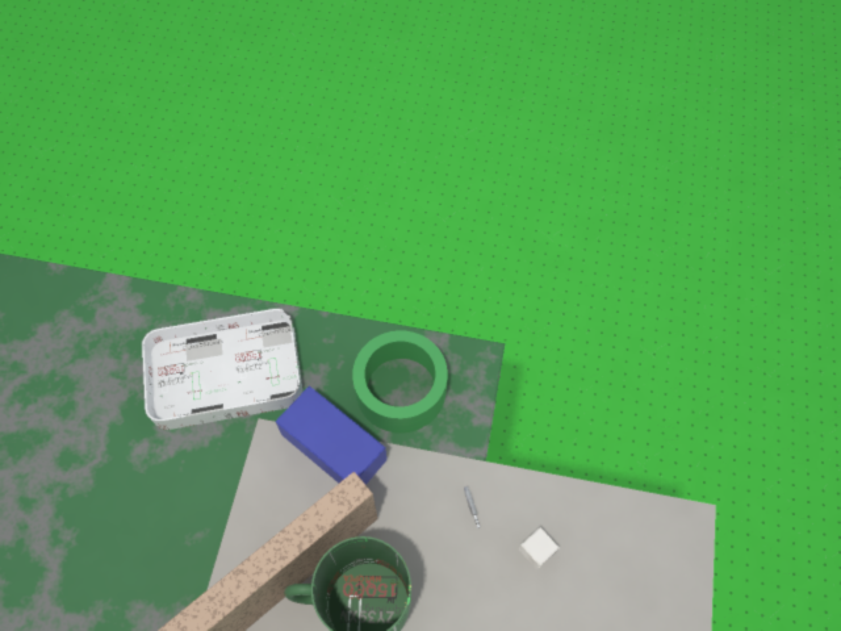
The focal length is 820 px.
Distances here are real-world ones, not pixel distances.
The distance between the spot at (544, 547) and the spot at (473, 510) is 8 centimetres.
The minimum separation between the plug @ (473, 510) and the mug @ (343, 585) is 9 centimetres.
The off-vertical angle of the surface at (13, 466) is 90 degrees.
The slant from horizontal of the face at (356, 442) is 0 degrees.
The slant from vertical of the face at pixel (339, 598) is 90 degrees.
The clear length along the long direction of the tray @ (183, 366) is 16 centimetres.
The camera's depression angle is 63 degrees.
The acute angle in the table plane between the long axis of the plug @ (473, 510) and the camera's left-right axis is 74 degrees.
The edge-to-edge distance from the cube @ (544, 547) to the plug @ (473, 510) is 4 centimetres.
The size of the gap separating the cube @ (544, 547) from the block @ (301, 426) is 17 centimetres.
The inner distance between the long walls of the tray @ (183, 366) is 11 centimetres.
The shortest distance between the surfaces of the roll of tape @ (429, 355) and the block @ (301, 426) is 2 centimetres.
